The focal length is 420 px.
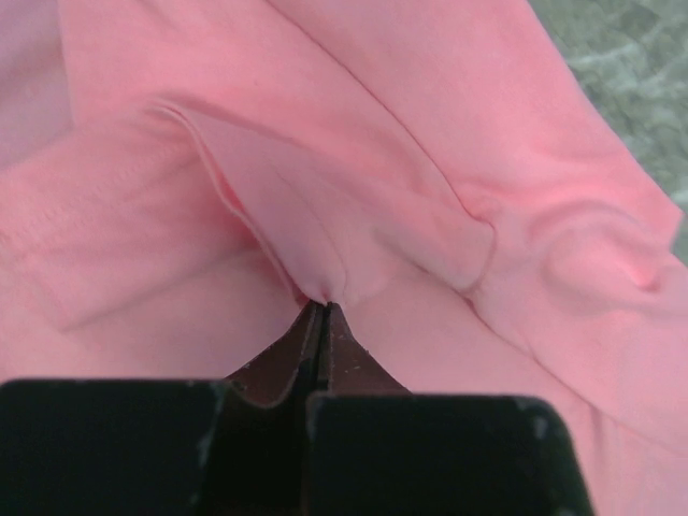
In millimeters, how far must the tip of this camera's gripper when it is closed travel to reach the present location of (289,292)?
22

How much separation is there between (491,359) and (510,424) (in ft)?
0.642

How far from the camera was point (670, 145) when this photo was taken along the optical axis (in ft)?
0.687

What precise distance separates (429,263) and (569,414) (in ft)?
0.504

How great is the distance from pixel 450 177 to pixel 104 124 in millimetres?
124

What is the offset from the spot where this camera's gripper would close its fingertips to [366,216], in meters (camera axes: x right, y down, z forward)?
(0.015, -0.035, 0.012)

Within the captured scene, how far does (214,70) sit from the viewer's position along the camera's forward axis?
0.131 m

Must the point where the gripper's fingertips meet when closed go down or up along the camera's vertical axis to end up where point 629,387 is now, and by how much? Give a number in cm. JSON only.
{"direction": "down", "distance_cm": 5.7}

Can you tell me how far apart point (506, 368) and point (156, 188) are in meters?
0.186

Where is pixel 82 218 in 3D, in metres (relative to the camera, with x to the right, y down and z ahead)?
(-0.082, -0.013, 0.131)

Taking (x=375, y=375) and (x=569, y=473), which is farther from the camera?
(x=375, y=375)

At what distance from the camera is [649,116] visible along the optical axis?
19.9 centimetres

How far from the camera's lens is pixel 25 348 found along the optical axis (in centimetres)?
14.2

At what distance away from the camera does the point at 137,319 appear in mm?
150

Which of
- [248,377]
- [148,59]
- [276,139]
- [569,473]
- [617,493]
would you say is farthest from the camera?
[617,493]

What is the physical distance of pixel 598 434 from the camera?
262 millimetres

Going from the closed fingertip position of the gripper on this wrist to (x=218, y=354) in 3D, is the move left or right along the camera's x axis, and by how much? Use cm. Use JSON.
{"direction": "left", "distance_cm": 4.3}

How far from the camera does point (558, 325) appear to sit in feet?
0.706

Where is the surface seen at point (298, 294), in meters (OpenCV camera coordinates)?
(-0.017, 0.013, 0.166)

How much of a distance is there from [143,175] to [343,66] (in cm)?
7.5

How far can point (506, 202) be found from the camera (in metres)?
0.177

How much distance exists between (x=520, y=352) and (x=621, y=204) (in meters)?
0.086

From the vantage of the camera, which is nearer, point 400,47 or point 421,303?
point 400,47

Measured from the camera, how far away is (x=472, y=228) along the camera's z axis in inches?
6.80

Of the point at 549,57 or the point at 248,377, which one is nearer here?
the point at 248,377

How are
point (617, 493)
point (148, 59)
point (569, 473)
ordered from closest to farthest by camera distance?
1. point (569, 473)
2. point (148, 59)
3. point (617, 493)

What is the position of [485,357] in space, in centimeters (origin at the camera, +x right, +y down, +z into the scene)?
(7.2, 4.9, 21.1)
